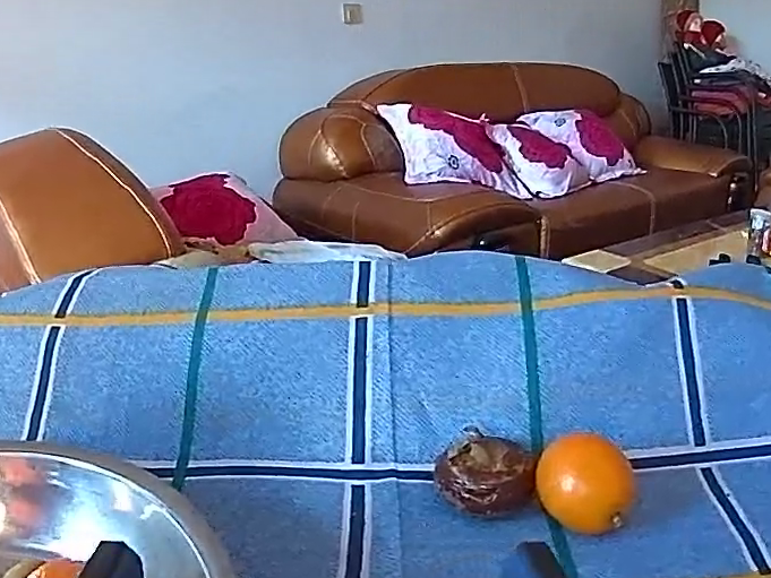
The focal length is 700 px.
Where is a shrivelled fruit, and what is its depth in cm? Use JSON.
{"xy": [482, 475], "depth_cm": 26.1}
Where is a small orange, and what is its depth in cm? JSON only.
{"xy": [583, 475], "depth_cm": 24.3}
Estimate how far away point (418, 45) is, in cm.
281.7
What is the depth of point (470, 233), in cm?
203.1
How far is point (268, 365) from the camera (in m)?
0.322
